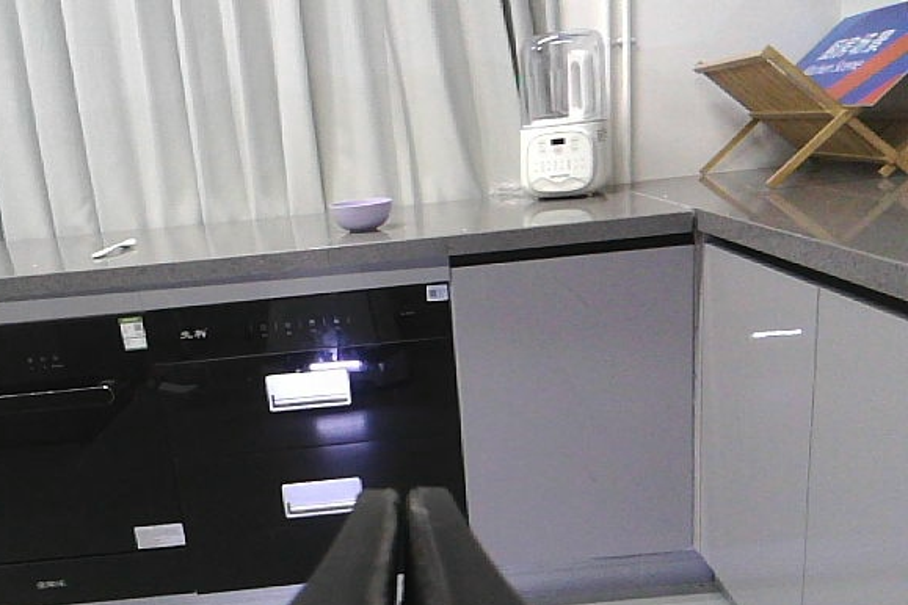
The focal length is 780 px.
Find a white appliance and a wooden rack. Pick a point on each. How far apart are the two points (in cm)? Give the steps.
White appliance: at (579, 148), depth ≈ 170.7 cm
Wooden rack: at (780, 97), depth ≈ 156.0 cm
Difference in the image plane ≈ 36.8 cm
Depth difference = 170.7 − 156.0 = 14.7 cm
Straight-line distance = √(difference in the image plane² + depth difference²) = √(36.8² + 14.7²) = 39.6 cm
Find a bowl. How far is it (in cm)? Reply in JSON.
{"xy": [359, 215], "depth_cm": 158.6}
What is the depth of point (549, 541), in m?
1.59
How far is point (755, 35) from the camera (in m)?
1.88
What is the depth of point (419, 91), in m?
1.89
